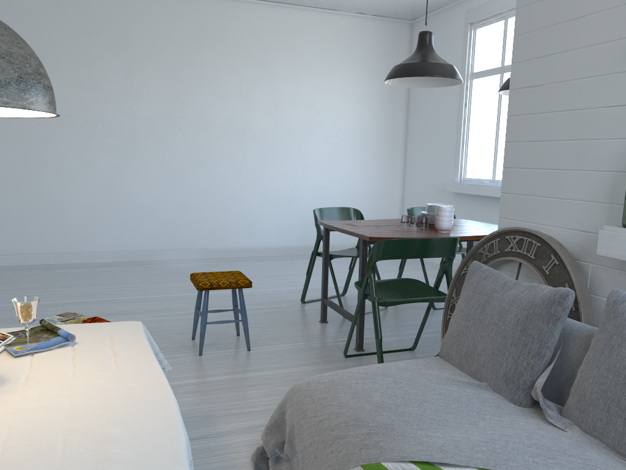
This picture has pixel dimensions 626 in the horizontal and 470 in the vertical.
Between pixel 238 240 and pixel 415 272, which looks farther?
pixel 238 240

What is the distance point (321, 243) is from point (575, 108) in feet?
19.8

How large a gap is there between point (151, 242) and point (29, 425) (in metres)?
6.34

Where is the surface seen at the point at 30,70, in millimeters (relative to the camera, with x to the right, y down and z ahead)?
(-807, -498, 1550)

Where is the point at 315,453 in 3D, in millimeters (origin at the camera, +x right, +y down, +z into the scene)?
(8, 812, 2115)

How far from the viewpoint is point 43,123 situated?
6969 millimetres

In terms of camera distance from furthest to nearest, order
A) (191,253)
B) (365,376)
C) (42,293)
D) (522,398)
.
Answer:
(191,253) > (42,293) > (365,376) > (522,398)

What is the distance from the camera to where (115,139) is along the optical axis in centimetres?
730

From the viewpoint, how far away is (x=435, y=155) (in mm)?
8028

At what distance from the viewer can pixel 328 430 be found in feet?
6.92

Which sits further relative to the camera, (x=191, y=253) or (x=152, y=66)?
(x=191, y=253)

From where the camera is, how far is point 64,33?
6.89 m

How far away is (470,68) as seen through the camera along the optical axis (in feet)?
23.8

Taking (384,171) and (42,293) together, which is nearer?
(42,293)

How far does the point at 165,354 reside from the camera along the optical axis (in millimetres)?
4063

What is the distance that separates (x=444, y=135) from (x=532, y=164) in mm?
4997

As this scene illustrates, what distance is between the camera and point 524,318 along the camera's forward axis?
87.6 inches

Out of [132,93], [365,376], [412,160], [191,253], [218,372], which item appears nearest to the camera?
[365,376]

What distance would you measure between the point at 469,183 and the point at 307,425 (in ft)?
17.9

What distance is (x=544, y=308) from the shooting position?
2178 mm

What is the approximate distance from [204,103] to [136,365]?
6.21 meters

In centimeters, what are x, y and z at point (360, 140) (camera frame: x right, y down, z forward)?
(76, -164, 854)

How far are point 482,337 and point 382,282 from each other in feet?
5.61
